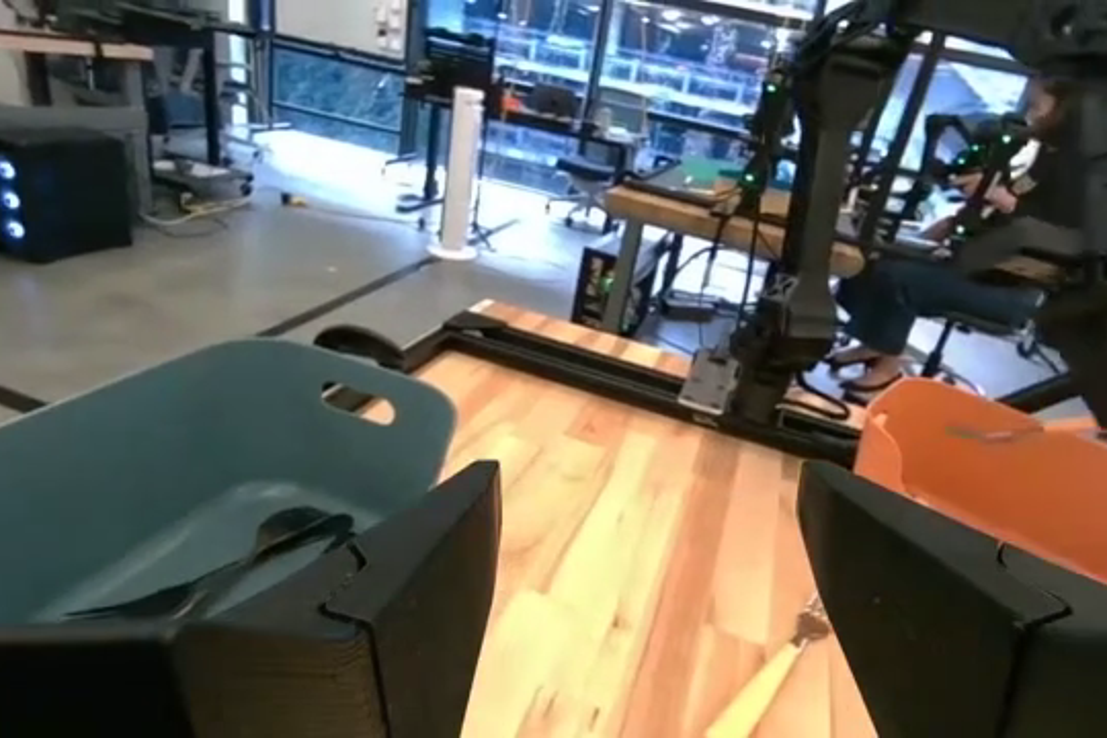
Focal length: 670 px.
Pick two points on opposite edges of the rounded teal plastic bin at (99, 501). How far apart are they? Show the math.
Real size ≈ 13.1 cm
Edges: (147, 372), (206, 571)
Size in the image = √((206 − 147)² + (571 − 372)²) = 208 px
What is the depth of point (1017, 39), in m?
0.448
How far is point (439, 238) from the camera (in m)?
3.680
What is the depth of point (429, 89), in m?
3.676
